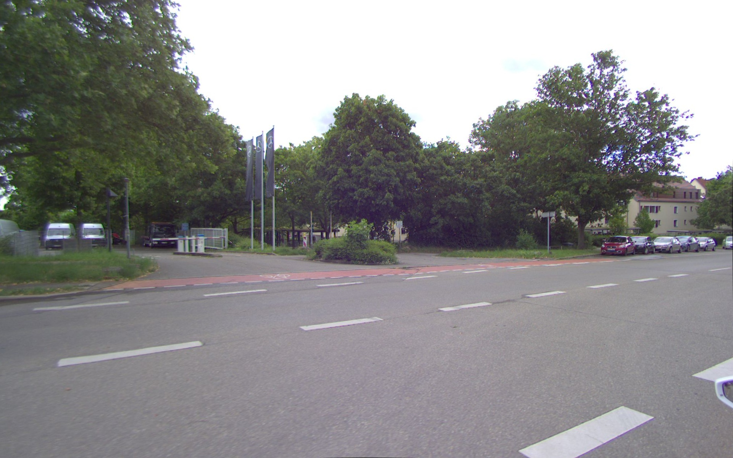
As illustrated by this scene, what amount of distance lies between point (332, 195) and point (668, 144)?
25358 mm

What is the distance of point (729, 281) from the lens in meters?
12.0

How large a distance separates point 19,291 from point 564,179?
34.8 m

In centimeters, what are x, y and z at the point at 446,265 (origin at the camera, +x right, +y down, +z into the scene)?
(345, 143, 1670)

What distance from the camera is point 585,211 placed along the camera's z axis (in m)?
31.3

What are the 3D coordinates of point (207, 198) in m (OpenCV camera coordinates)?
(-14.73, -2.94, 34.15)

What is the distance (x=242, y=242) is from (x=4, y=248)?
14032 mm

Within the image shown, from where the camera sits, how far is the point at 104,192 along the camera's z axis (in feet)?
84.9

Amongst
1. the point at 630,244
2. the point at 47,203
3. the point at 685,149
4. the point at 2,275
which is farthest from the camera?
the point at 630,244

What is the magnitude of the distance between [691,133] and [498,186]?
45.7ft

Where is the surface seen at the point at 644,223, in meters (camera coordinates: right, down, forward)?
(46.18, -1.37, 63.11)

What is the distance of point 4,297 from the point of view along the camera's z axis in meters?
7.95

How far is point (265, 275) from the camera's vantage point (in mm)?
12414

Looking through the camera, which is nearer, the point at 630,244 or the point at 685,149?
the point at 685,149

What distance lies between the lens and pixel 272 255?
851 inches

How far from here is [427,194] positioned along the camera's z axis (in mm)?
32232

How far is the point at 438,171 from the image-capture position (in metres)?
31.2

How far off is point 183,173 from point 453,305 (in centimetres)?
3395

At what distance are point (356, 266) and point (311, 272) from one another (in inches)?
104

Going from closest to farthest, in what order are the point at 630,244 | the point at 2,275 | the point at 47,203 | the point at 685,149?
the point at 2,275 < the point at 47,203 < the point at 685,149 < the point at 630,244

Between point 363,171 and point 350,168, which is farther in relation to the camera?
point 350,168

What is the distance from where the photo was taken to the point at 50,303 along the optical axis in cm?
755

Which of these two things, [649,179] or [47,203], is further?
[649,179]
